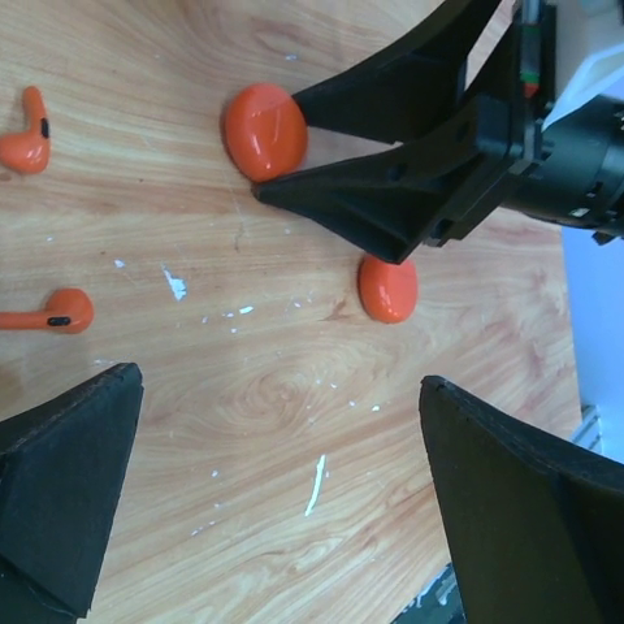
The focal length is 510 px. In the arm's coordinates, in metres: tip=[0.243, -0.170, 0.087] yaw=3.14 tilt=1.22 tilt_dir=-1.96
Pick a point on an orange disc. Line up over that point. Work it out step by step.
Orange disc: at (265, 130)
Spot straight below the gripper: (134, 385)
Error right in the image ≈ 0.046 m
Error up in the image ≈ 0.123 m
Image right, in the arm's axes = (cos(yaw), sin(yaw)) = (cos(3.14), sin(3.14)) = (-1.000, 0.002)
Image up, in the arm's axes = (-sin(yaw), cos(yaw)) = (-0.002, -1.000)
Move = error right × image right + error up × image up = 0.046 × (-1.000, 0.002) + 0.123 × (-0.002, -1.000) = (-0.046, -0.123) m
Goal = tip + move = (0.243, -0.170) + (-0.046, -0.123) = (0.197, -0.293) m
Length of the move = √((-0.046)² + (-0.123)²) = 0.131 m
Lined up to begin with (within 0.02 m)? 0.131 ≥ 0.02, so no
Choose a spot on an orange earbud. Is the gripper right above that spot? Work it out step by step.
Orange earbud: at (24, 152)
Spot straight below the gripper: (134, 385)
Error right in the image ≈ -0.056 m
Error up in the image ≈ 0.074 m
Image right, in the arm's axes = (cos(yaw), sin(yaw)) = (cos(3.14), sin(3.14)) = (-1.000, 0.002)
Image up, in the arm's axes = (-sin(yaw), cos(yaw)) = (-0.002, -1.000)
Move = error right × image right + error up × image up = -0.056 × (-1.000, 0.002) + 0.074 × (-0.002, -1.000) = (0.056, -0.074) m
Goal = tip + move = (0.243, -0.170) + (0.056, -0.074) = (0.299, -0.244) m
Length of the move = √(0.056² + (-0.074)²) = 0.093 m
Lined up (within 0.02 m)? 0.093 ≥ 0.02, so no
